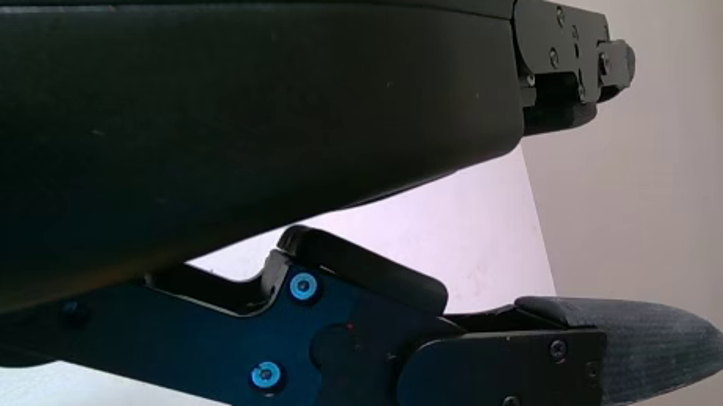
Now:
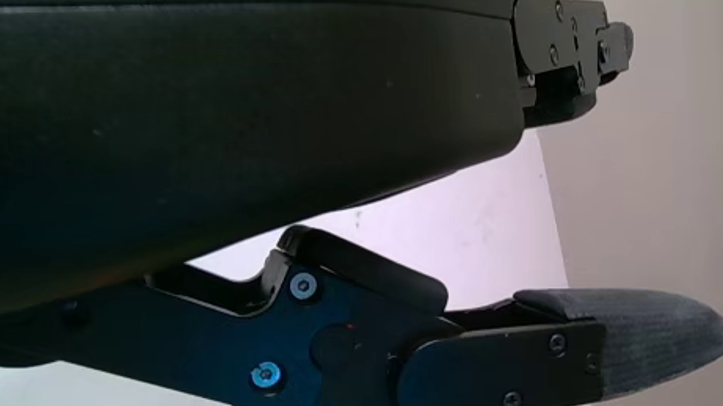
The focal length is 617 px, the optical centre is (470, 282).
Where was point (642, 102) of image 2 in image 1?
[631, 152]
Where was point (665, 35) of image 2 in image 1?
[651, 87]
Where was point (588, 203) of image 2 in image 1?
[583, 252]
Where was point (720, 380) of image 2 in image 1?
out of view
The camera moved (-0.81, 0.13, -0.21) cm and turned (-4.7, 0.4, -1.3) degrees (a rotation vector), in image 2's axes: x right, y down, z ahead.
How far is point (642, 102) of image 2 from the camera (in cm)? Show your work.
Match in image 1: (631, 152)
Lens distortion: small
Without the rotation = (631, 152) rotated by (4.7, -0.4, 1.3) degrees = (633, 102)
Parallax in x = 633 - 642 = -9 px, too small to triangulate
Estimated depth ≈ 56.8 cm
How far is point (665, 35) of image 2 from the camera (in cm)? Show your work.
Match in image 1: (651, 87)
Lens distortion: small
Without the rotation = (651, 87) rotated by (4.7, -0.4, 1.3) degrees = (657, 34)
Parallax in x = 657 - 665 = -8 px, too small to triangulate
Estimated depth ≈ 53.8 cm
